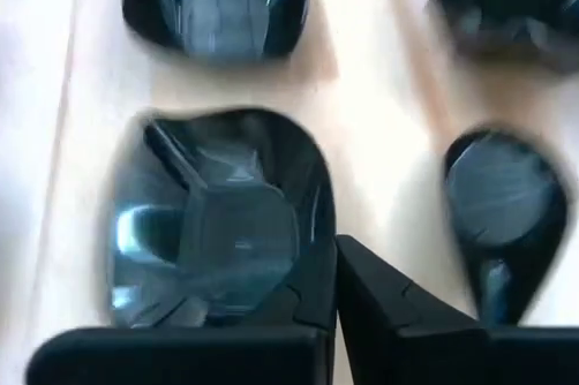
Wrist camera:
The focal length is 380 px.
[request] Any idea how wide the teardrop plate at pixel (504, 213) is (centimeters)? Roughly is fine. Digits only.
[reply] 4
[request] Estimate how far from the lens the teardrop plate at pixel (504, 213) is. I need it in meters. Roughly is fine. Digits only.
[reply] 0.14
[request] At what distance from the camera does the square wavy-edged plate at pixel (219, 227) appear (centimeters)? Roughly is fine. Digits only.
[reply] 15
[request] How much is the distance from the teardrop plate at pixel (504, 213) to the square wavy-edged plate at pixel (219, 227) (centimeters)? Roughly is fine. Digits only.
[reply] 11
